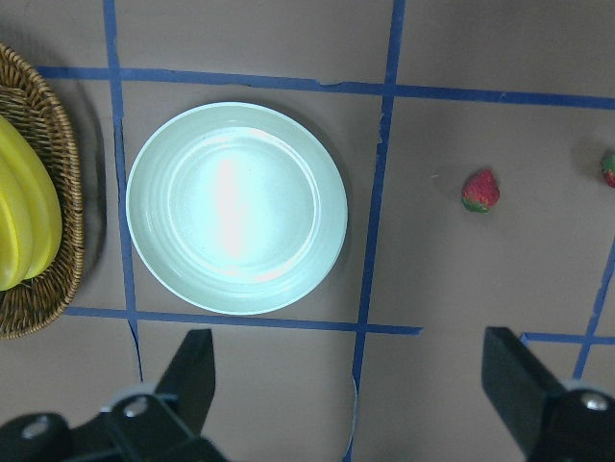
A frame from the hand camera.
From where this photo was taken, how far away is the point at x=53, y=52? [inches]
approximately 15.0 inches
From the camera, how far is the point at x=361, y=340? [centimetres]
approximately 47.0 centimetres
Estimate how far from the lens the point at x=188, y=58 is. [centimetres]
approximately 38.1 centimetres
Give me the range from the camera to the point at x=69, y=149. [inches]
approximately 14.5 inches
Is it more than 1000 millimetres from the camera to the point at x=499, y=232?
nope
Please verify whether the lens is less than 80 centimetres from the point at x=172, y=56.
yep
